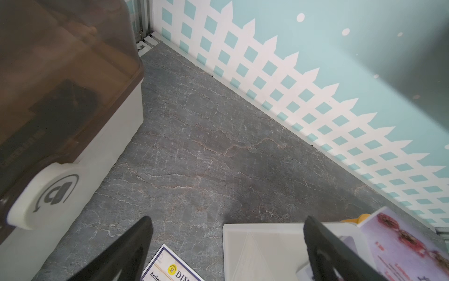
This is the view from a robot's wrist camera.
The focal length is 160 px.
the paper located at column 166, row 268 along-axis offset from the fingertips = 7 cm.
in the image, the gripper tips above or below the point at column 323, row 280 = Above.
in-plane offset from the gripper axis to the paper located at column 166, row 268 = Left: 9 cm, down: 19 cm.
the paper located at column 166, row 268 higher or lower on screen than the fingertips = Lower.
